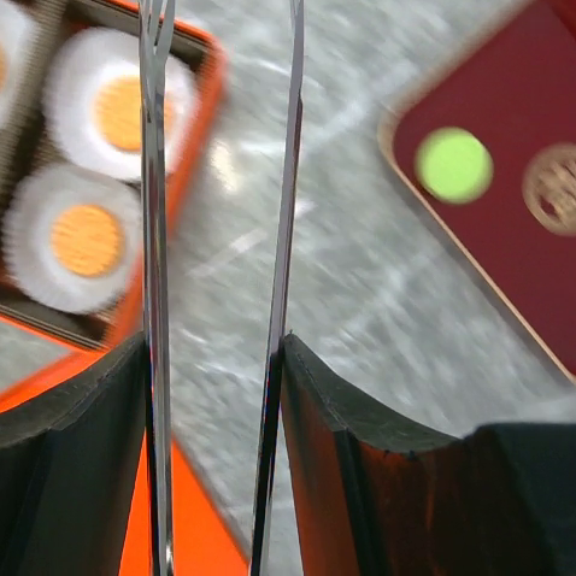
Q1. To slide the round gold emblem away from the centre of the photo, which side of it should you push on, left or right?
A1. Left.

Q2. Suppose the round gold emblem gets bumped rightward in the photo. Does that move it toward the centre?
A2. No.

